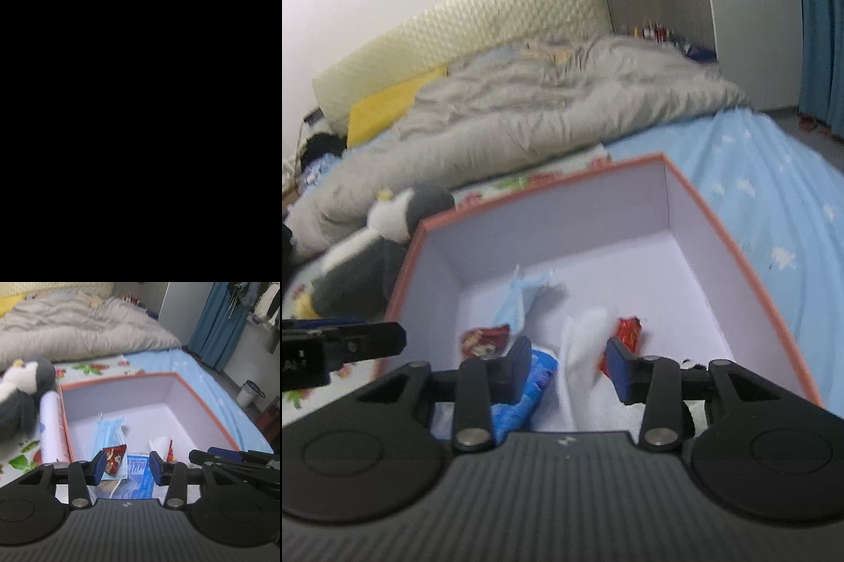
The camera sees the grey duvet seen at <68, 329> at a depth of 496 millimetres.
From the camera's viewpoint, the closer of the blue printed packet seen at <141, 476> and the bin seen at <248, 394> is the blue printed packet.
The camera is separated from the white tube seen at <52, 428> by 303 millimetres.
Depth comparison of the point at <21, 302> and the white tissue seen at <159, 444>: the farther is the point at <21, 302>.
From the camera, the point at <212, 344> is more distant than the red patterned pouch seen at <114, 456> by 1545 millimetres.
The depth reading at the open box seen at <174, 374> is 428 millimetres.
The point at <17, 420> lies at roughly 281 millimetres from the camera.
